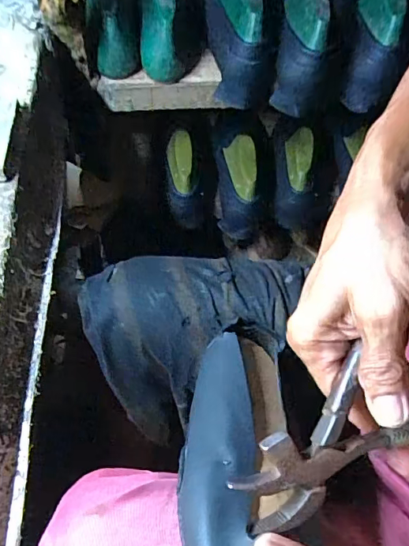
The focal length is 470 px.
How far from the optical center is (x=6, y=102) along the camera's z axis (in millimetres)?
530

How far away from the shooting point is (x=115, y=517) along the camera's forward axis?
12.59 inches

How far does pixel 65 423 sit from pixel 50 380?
0.288 ft

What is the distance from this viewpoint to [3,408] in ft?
1.341

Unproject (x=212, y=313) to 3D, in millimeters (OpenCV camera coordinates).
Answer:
(4, 44, 462)

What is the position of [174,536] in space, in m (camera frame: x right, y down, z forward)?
(-0.023, 0.193, 0.318)

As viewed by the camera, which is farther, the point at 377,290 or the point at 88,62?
the point at 88,62

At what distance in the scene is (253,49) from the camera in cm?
65.4

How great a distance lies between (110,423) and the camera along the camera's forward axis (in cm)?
86.2

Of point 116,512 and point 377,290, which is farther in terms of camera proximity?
point 116,512

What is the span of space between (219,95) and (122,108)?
5.72 inches

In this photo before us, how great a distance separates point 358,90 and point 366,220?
48.4 centimetres

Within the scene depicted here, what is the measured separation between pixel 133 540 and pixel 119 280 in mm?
256

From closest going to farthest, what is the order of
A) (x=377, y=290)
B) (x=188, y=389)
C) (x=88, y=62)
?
1. (x=377, y=290)
2. (x=188, y=389)
3. (x=88, y=62)

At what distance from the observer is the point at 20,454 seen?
0.397 m

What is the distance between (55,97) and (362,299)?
58.3 cm

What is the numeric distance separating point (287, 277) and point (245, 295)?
0.048 m

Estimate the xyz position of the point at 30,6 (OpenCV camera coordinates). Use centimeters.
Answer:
(-23.1, -33.5, 63.8)

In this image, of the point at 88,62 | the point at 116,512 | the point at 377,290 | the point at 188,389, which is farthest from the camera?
the point at 88,62

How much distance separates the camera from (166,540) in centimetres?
31.4

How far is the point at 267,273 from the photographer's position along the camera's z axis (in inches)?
19.18

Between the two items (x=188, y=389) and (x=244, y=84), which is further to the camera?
(x=244, y=84)

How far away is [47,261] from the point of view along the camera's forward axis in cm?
50.4
